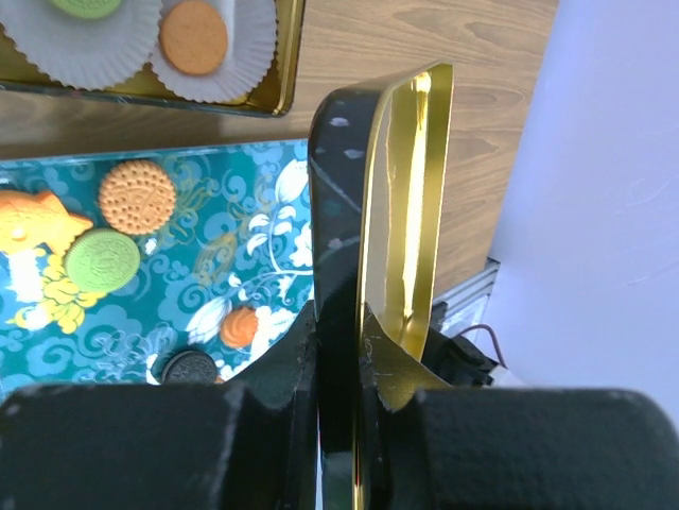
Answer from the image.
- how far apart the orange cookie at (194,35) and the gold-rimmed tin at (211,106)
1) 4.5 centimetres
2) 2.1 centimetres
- 1
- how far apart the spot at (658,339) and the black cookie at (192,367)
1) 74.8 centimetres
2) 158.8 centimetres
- 1
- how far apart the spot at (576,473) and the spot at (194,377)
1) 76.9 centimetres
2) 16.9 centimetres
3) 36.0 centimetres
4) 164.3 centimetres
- 3
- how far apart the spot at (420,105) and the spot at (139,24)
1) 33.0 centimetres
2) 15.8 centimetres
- 2
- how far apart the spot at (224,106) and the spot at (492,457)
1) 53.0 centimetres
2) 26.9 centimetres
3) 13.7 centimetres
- 2
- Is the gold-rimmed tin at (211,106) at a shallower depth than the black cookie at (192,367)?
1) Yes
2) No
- 1
